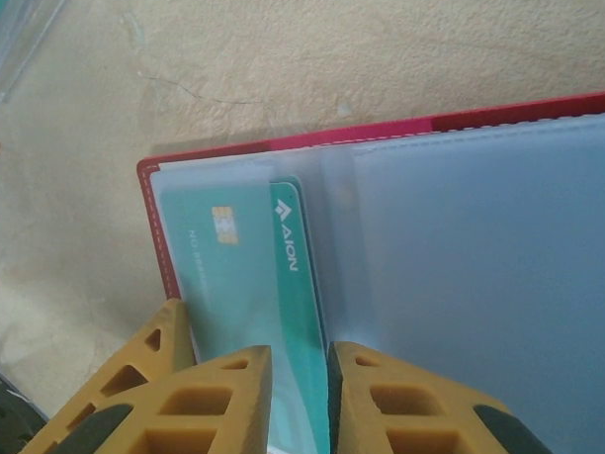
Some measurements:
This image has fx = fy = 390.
**Question:** Please tell me the depth of point (71, 31) as seen from the camera. I need it in centimeters.
**Answer:** 14.7 centimetres

**Question:** From the camera, how far is point (595, 278), in centimeters?
**Answer:** 6.6 centimetres

**Question:** What's the depth of point (137, 151) in this frame, in centimeters?
**Answer:** 14.4 centimetres

**Question:** what is distance of point (601, 406) to the camera
I need it in centimeters.
**Answer:** 7.2 centimetres

**Question:** How far is point (413, 102) away from point (137, 151), in centimeters?
**Answer:** 10.5 centimetres

**Question:** What's the distance from my viewpoint to point (585, 228), in centimeters?
**Answer:** 6.4 centimetres

**Question:** what is distance of point (413, 102) to the camera
I need it in centimeters.
**Answer:** 8.2 centimetres

